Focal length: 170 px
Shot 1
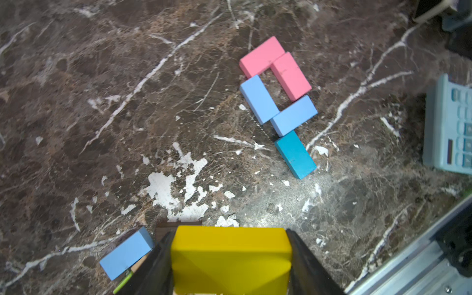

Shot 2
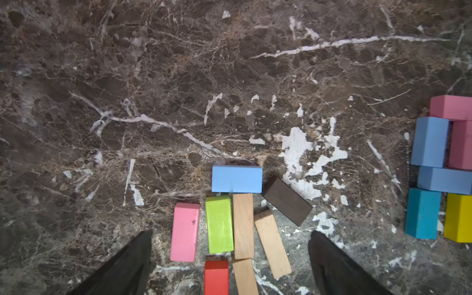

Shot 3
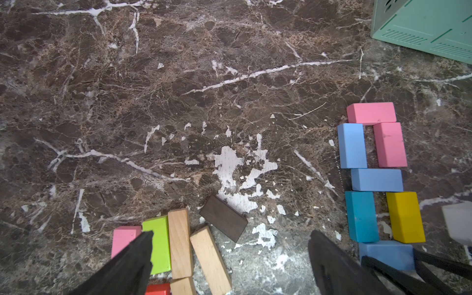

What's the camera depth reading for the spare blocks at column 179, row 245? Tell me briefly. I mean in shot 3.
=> Approximately 208 mm.
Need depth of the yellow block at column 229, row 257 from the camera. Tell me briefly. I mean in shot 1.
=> Its depth is about 79 mm.
